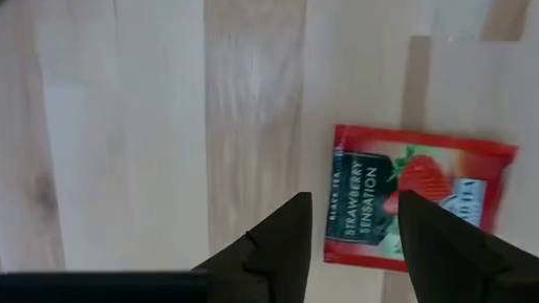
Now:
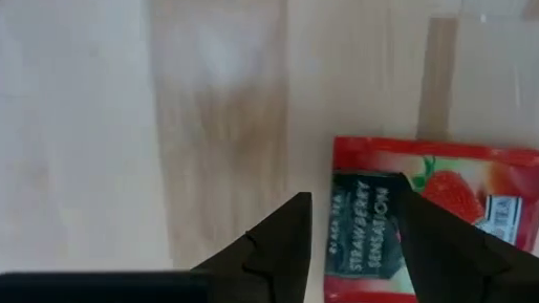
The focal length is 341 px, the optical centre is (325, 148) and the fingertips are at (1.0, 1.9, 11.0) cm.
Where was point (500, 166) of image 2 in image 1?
[467, 153]
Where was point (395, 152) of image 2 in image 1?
[383, 139]
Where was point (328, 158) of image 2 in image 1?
[330, 143]
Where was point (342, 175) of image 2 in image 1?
[341, 155]
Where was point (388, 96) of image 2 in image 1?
[378, 95]
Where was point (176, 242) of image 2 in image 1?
[214, 209]
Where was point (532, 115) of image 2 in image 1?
[491, 113]
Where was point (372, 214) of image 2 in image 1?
[363, 188]
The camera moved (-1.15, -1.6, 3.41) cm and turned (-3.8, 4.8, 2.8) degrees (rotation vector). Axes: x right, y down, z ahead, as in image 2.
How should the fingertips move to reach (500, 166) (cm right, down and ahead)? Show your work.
In image 1: (467, 153)
Lens distortion: small
Corrected for the turn = (467, 153) rotated by (3.8, -4.8, -2.8) degrees = (434, 124)
Parallax in x = 434 - 500 = -66 px
Pixels from centre = 434 - 325 = 109 px
Depth = (focal length * move right - pixels from centre * move ahead) / parallax = (341 * (-1.15) - 109 * 3.41) / (-66) = (-392.15 - 371.69) / (-66) = -763.84 / (-66) = 11.6 cm
Right of the camera = (x - centre x) * depth / focal length = (500 - 325) * 11.6 / 341 = 6.0 cm
Down from the camera = (y - centre y) * depth / focal length = (166 - 148) * 11.6 / 341 = 0.6 cm
Offset = (right, down, depth) - fingertips = (6.0, 0.6, 11.6) - (1.0, 1.9, 11.0) = (5.0, -1.3, 0.6) cm
Is that point where the fingertips would close? maybe
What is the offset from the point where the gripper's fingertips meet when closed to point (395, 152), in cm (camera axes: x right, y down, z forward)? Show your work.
In image 1: (383, 139)
Lens distortion: small
Corrected for the turn = (383, 139) rotated by (3.8, -4.8, -2.8) degrees = (353, 114)
Parallax in x = 353 - 395 = -42 px
Pixels from centre = 353 - 325 = 28 px
Depth = (focal length * move right - pixels from centre * move ahead) / parallax = (341 * (-1.15) - 28 * 3.41) / (-42) = (-392.15 - 95.48) / (-42) = -487.63 / (-42) = 11.6 cm
Right of the camera = (x - centre x) * depth / focal length = (395 - 325) * 11.6 / 341 = 2.4 cm
Down from the camera = (y - centre y) * depth / focal length = (152 - 148) * 11.6 / 341 = 0.1 cm
Offset = (right, down, depth) - fingertips = (2.4, 0.1, 11.6) - (1.0, 1.9, 11.0) = (1.4, -1.8, 0.6) cm
Is that point where the fingertips would close? maybe
